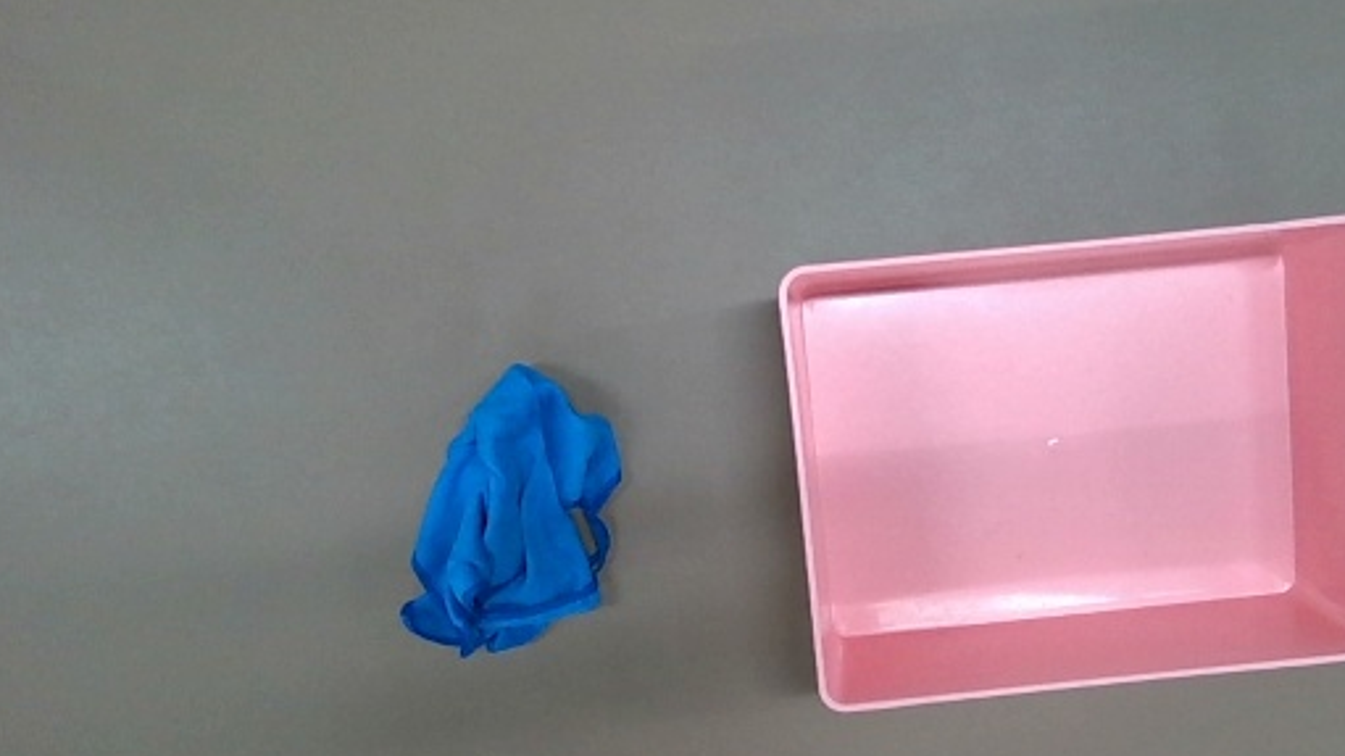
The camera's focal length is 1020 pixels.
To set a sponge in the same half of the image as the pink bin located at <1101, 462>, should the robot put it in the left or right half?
right
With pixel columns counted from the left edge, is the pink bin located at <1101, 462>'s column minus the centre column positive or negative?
positive
